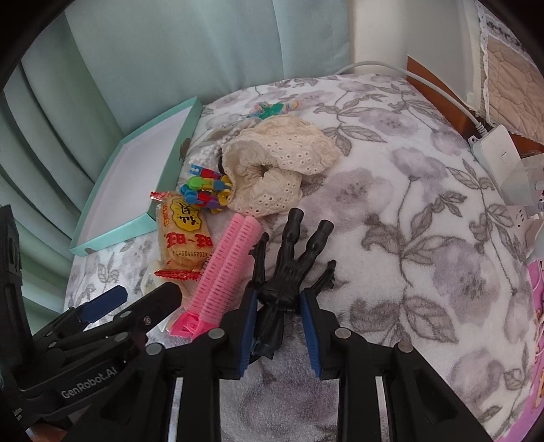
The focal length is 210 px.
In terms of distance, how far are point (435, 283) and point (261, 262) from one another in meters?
0.126

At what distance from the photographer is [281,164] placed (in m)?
0.150

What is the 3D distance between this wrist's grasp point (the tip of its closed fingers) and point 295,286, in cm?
1.3

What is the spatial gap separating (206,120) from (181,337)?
1.079 feet

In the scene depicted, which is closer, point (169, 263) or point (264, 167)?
point (169, 263)

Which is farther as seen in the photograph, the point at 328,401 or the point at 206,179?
the point at 206,179

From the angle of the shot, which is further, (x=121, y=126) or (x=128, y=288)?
(x=121, y=126)

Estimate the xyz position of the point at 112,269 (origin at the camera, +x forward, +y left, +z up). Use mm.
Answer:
(206, 212, -38)

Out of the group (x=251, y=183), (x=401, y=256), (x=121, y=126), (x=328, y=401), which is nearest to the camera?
(x=328, y=401)

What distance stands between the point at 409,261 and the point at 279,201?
0.109 m

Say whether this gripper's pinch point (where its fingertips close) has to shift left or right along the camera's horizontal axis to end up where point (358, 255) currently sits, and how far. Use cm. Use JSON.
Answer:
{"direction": "right", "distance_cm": 5.8}

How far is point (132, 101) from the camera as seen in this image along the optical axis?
0.949 feet

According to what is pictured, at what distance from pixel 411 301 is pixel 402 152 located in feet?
0.483

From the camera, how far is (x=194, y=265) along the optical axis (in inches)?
5.92

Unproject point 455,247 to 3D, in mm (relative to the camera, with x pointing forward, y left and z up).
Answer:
(120, -141, -6)

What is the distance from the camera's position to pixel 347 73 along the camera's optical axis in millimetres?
280

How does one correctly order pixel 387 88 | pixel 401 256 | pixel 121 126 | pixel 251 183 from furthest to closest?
1. pixel 121 126
2. pixel 387 88
3. pixel 251 183
4. pixel 401 256

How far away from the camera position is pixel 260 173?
18.6cm

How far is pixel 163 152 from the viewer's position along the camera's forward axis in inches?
11.45

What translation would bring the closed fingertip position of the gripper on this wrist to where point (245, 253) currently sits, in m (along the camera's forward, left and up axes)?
(0.021, 0.023, 0.026)

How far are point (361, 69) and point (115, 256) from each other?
51.2 centimetres

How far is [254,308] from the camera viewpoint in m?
0.103

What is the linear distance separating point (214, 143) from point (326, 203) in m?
0.131

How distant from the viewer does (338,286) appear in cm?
13.5

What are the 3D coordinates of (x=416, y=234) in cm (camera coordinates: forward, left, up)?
(13.4, -10.7, 0.4)

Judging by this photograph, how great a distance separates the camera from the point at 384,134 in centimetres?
18.9

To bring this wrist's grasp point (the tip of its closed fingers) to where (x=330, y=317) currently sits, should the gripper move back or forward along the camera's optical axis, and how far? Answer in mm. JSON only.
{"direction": "back", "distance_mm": 36}
